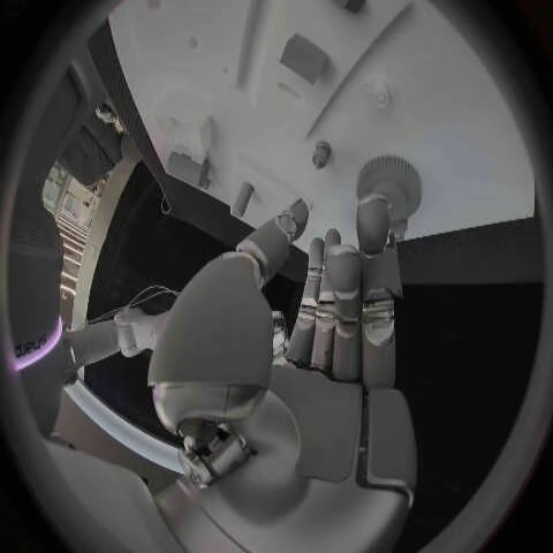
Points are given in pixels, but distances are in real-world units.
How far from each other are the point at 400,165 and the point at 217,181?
255 millimetres

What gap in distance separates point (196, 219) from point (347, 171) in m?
0.523

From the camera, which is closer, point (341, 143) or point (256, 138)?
point (341, 143)

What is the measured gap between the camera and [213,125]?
13.2 cm

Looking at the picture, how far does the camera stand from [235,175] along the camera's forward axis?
0.189 m

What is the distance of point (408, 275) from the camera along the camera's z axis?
22.4 cm

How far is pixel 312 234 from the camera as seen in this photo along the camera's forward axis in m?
0.262

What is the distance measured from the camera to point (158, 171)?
10.87 inches

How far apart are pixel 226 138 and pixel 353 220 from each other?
17.3 cm

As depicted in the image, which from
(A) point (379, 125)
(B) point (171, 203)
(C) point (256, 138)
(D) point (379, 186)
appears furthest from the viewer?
(B) point (171, 203)

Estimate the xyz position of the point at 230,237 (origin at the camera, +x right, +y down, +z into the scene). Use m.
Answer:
(-0.167, -0.109, 0.531)

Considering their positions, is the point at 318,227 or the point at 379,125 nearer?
the point at 379,125

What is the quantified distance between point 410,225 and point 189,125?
0.869 feet

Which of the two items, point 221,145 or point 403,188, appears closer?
point 403,188

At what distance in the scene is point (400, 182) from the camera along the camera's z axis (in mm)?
93

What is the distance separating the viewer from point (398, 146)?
82 millimetres

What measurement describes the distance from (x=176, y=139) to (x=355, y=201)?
230 mm

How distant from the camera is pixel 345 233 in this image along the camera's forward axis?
21.5cm

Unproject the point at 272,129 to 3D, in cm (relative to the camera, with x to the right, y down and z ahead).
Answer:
(-0.6, -10.6, 11.8)

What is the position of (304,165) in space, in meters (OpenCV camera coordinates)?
(0.027, -0.091, 0.144)

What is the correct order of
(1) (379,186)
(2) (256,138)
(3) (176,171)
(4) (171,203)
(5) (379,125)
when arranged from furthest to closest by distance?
(4) (171,203)
(3) (176,171)
(2) (256,138)
(1) (379,186)
(5) (379,125)

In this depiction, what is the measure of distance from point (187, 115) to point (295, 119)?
12.0cm

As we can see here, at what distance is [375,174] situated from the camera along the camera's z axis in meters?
0.101
